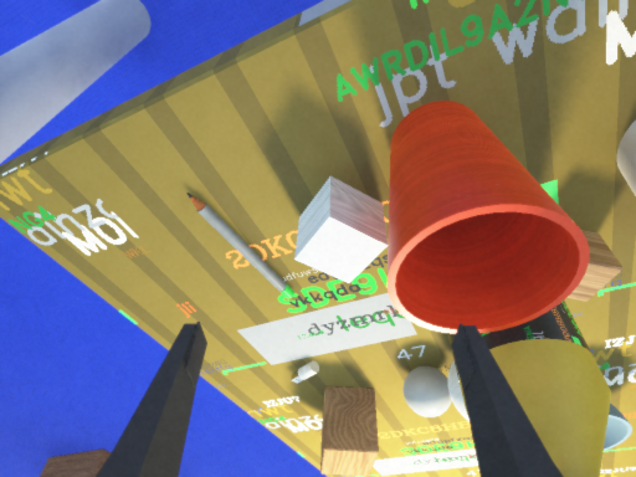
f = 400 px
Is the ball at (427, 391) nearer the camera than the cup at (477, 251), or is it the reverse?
cup
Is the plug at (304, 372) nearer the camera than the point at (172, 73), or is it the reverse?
plug at (304, 372)
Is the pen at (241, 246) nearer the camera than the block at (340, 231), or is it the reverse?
block
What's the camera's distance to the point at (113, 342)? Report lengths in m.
1.651
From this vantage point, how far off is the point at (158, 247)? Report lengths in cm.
27.9
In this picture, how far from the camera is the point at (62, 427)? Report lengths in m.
2.292
